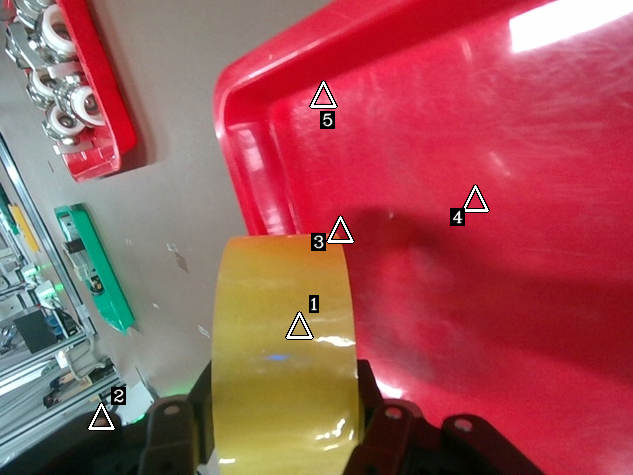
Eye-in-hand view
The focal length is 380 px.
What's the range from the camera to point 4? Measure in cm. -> 17.3
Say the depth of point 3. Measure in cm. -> 24.8
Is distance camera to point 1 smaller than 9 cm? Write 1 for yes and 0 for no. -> 0
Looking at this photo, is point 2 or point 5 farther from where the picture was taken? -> point 5
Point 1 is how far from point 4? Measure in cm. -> 10.2
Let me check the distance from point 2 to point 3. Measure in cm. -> 16.8
